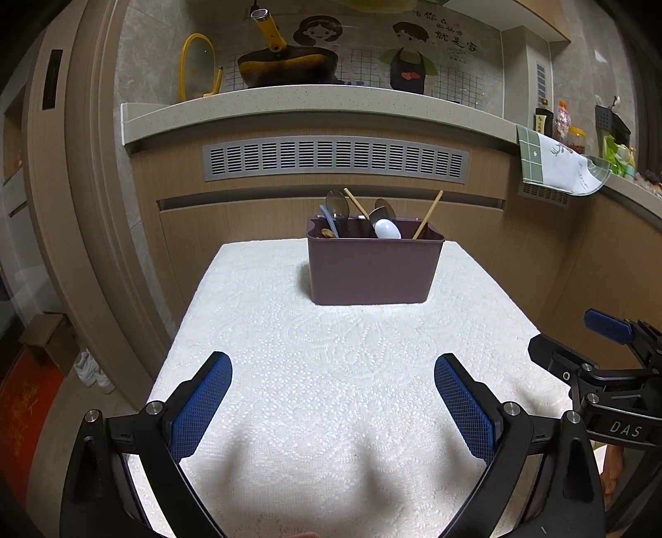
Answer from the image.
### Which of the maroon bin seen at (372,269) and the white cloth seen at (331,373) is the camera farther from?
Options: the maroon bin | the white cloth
the maroon bin

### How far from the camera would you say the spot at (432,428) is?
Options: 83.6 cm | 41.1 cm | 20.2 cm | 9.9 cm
20.2 cm

